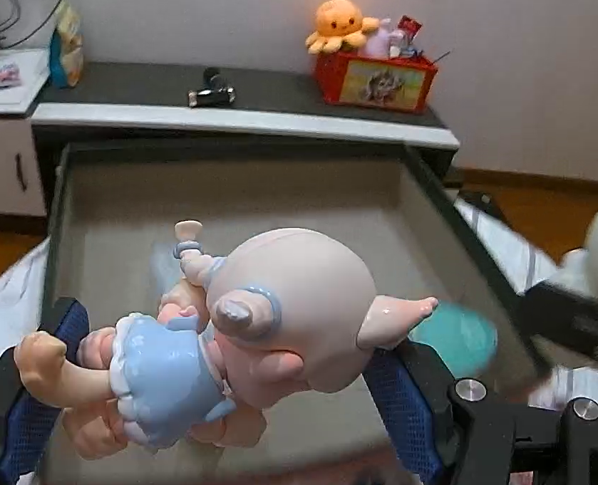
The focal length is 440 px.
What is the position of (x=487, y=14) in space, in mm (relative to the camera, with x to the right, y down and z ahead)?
(715, -770, 1318)

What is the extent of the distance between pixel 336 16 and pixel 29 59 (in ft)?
2.916

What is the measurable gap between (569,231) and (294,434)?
200.0 cm

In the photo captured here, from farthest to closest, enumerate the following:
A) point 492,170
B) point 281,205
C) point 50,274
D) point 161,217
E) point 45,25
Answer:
point 492,170 → point 45,25 → point 281,205 → point 161,217 → point 50,274

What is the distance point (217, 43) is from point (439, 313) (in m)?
1.205

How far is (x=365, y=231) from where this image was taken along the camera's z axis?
1.180 feet

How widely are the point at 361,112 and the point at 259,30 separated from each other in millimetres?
400

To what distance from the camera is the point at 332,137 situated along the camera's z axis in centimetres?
109.8

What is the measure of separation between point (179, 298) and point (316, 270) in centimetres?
3.8

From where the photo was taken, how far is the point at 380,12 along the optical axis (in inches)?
49.41

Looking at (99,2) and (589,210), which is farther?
(589,210)

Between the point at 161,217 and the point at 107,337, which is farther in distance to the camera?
the point at 161,217

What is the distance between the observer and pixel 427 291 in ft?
1.074

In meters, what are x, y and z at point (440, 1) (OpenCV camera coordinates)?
(0.511, -0.773, 1.261)

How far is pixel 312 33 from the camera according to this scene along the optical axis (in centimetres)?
118.2

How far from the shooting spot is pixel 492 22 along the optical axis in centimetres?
134.3

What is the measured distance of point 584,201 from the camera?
79.61 inches

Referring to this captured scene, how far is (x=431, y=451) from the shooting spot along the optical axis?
0.074m

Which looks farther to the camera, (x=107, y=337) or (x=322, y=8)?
(x=322, y=8)

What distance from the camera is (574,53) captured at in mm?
1490

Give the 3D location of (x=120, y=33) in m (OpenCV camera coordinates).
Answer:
(-0.522, -0.625, 1.126)

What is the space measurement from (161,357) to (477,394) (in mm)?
65

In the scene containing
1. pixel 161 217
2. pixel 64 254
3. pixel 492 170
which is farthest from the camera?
pixel 492 170
